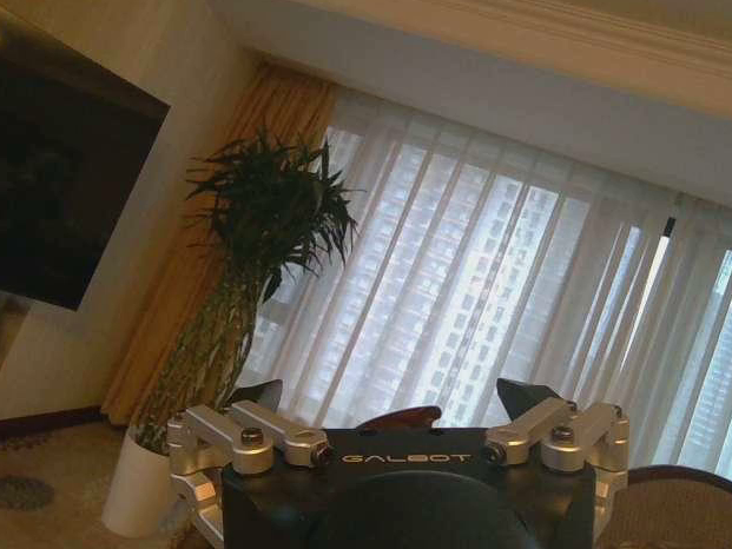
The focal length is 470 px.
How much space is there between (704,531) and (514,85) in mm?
1763

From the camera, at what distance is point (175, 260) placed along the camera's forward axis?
2571mm

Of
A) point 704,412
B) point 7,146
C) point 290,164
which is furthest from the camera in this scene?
point 704,412

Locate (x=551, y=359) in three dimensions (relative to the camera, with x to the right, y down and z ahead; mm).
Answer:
(947, 438, 2368)

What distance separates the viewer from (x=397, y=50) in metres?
1.96

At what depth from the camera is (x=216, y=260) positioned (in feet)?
8.21

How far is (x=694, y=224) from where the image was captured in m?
2.39

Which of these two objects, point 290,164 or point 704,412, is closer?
point 290,164

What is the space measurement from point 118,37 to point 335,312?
1.63 m

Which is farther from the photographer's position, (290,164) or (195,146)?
(195,146)

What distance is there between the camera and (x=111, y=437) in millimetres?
2392

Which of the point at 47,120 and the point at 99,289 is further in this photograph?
the point at 99,289

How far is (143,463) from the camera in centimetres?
172.2

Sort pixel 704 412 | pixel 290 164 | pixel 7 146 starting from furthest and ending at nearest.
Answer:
1. pixel 704 412
2. pixel 290 164
3. pixel 7 146

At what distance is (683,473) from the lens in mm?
1654

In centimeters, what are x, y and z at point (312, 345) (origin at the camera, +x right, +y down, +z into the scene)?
(-29.4, 39.2, 255.6)

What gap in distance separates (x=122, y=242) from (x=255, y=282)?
828 millimetres

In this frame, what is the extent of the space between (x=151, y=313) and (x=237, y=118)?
47.07 inches

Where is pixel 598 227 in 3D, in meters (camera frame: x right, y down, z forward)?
(1.223, -0.246, 2.441)

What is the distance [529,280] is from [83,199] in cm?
207.8

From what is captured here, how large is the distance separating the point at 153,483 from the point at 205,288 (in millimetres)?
1053

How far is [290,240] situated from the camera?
1907 millimetres

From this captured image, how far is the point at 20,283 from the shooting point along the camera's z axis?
1.67 m
